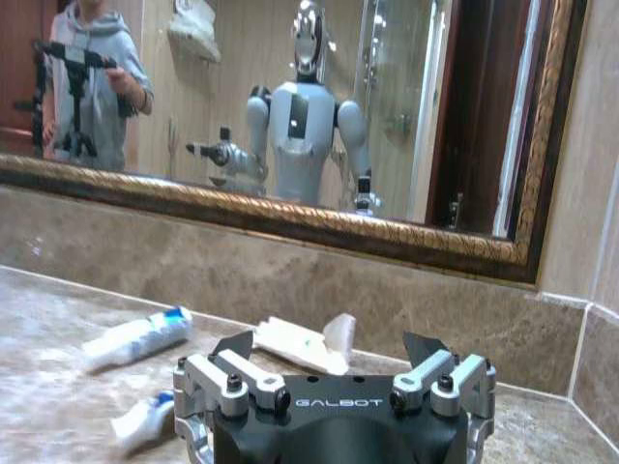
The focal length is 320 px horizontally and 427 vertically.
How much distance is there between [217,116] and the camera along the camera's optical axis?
1.633 m

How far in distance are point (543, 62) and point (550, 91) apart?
1.39 inches

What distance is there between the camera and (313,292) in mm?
554

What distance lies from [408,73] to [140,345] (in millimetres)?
1267

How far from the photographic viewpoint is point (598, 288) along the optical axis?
0.491 metres

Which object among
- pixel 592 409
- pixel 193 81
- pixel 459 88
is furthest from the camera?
pixel 193 81

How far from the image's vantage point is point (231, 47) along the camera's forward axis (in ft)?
5.258

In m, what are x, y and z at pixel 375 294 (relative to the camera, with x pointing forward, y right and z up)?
(0.538, 0.110, -0.073)

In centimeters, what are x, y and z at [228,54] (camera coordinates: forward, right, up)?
(160.6, -42.1, 70.1)

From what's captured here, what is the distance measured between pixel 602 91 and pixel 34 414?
2.645 feet

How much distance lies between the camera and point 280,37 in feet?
5.077

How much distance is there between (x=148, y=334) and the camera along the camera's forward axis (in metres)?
0.443

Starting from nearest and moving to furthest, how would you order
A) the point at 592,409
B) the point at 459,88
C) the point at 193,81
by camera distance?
the point at 592,409, the point at 459,88, the point at 193,81

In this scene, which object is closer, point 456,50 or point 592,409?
point 592,409

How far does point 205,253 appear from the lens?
1.902 ft

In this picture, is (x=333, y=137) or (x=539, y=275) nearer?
(x=539, y=275)

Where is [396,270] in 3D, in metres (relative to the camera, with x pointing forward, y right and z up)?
(0.529, 0.143, -0.042)

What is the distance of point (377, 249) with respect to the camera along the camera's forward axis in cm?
52.9

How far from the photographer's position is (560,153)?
0.488 m

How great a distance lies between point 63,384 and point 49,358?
6.3 cm

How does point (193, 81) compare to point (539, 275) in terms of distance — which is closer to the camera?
point (539, 275)

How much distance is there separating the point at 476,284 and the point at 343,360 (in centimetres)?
23.9

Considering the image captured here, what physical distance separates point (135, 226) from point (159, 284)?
0.307 feet
